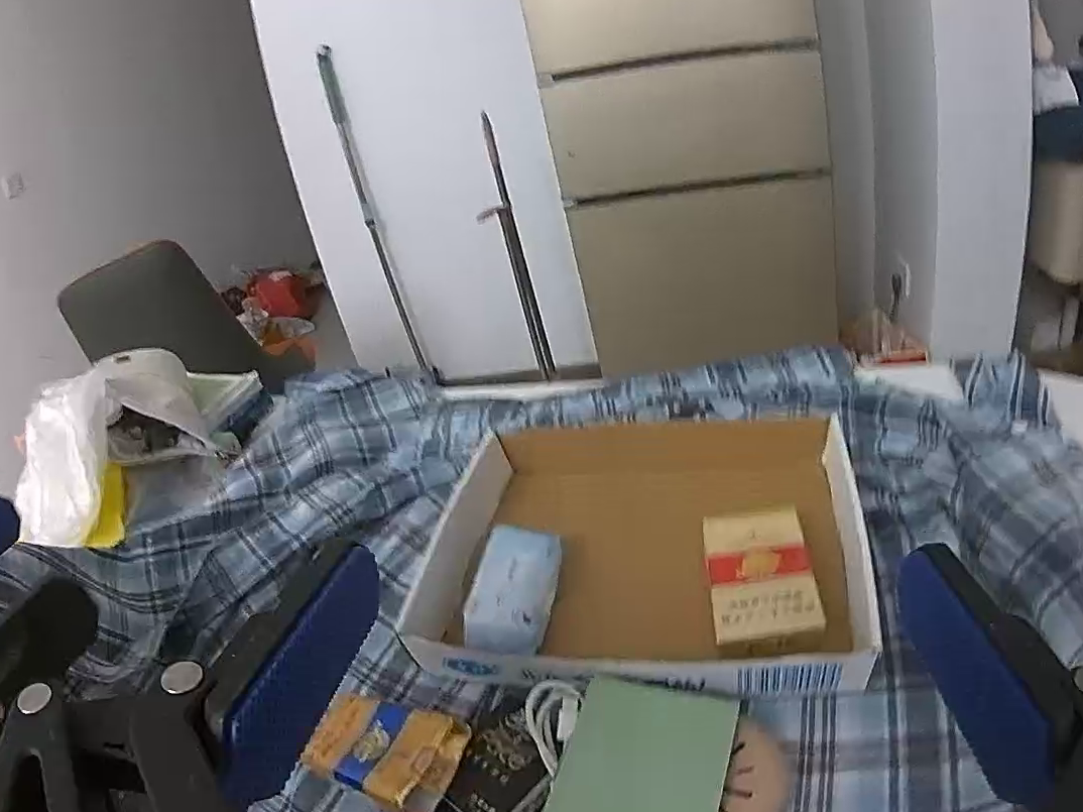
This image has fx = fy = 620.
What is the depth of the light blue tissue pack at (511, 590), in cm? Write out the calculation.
Actual size ≈ 4.7 cm
Opposite edges: (471, 581), (554, 601)
Size in the image = sqrt((554 - 471)^2 + (601 - 581)^2) = 85 px
Depth = focal length * actual size / size in the image = 620 * 4.7 / 85 = 34.3 cm
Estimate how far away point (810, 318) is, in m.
1.244
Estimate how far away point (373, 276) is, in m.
1.806
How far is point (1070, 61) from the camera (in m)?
1.286
